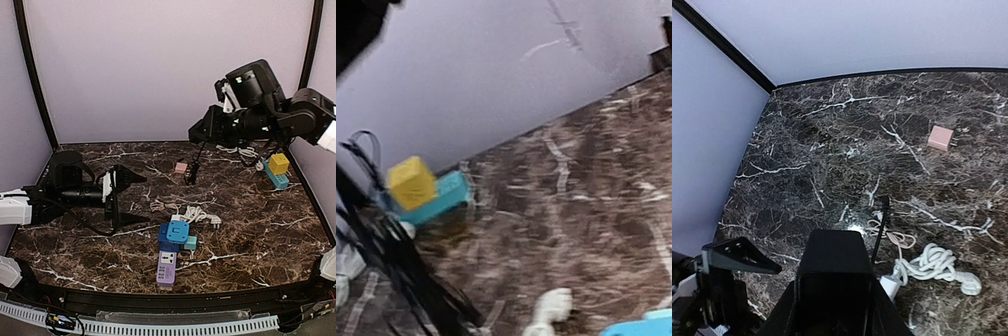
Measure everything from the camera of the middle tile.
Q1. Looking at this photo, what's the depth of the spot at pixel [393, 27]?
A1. about 70.3 cm

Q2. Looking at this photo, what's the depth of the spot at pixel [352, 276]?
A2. about 64.5 cm

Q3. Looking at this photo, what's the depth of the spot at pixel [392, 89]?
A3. about 78.1 cm

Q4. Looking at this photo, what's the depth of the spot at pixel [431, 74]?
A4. about 75.9 cm

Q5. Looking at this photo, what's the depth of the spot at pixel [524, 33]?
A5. about 70.6 cm

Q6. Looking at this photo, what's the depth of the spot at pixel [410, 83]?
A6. about 77.2 cm

